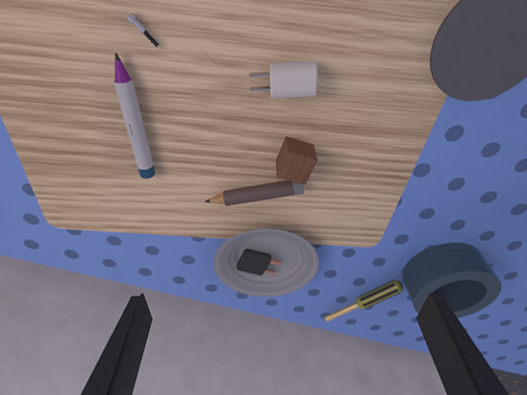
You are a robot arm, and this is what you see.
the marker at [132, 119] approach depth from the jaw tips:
22.6 cm
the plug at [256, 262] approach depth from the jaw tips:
22.2 cm
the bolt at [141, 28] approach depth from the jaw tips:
23.5 cm
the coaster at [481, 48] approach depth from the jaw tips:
23.6 cm
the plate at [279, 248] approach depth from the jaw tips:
23.8 cm
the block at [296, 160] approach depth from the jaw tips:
20.9 cm
